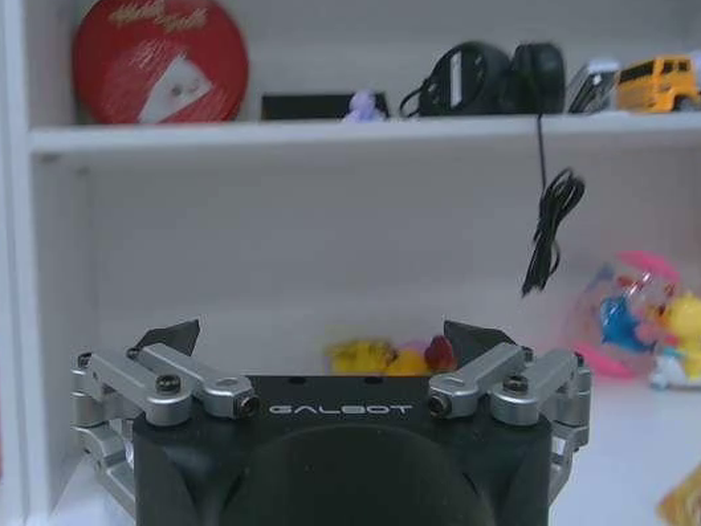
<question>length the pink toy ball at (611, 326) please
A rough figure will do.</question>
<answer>Somewhere around 19 centimeters.</answer>
